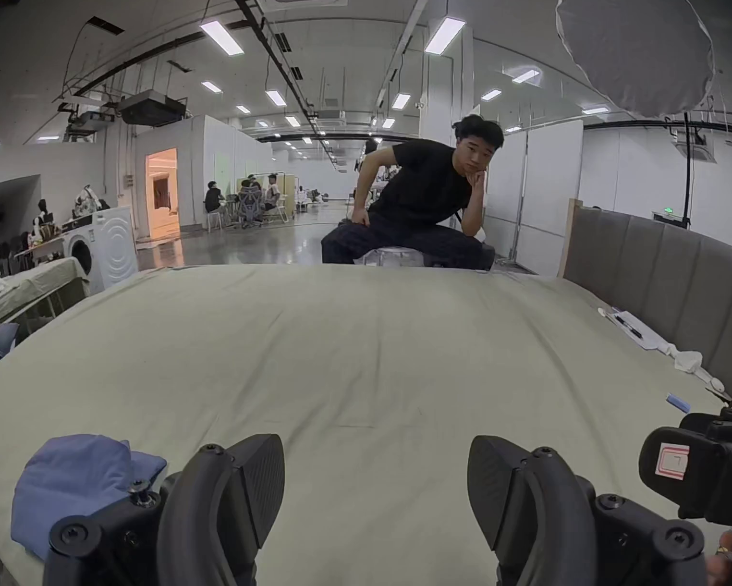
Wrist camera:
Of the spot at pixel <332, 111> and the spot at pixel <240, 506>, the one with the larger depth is the spot at pixel <332, 111>.
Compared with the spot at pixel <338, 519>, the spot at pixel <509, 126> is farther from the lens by 564 cm.
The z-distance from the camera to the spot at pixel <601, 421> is 27 cm.
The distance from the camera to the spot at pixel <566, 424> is 28 cm.
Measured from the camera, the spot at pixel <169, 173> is 532 cm away.
